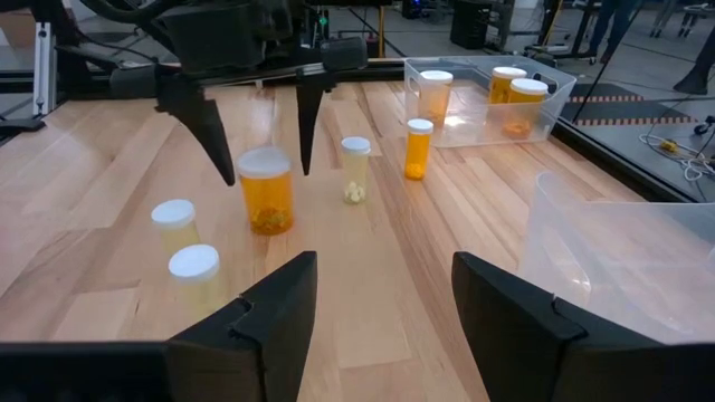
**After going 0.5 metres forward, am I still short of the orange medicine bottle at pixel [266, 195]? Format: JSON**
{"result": false}

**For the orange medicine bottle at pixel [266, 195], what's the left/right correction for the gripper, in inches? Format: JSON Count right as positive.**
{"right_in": -3.3}

